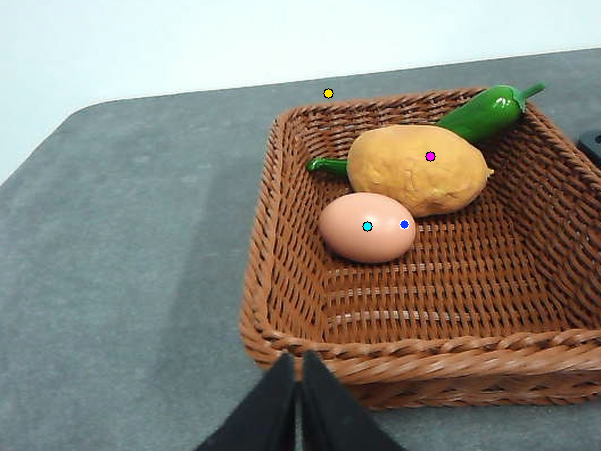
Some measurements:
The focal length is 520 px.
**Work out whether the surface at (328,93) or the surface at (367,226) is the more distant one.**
surface at (328,93)

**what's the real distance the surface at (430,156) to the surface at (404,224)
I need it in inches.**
2

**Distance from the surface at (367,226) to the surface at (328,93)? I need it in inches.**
15

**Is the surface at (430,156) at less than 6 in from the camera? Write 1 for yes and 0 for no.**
0

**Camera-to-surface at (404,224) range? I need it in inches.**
12

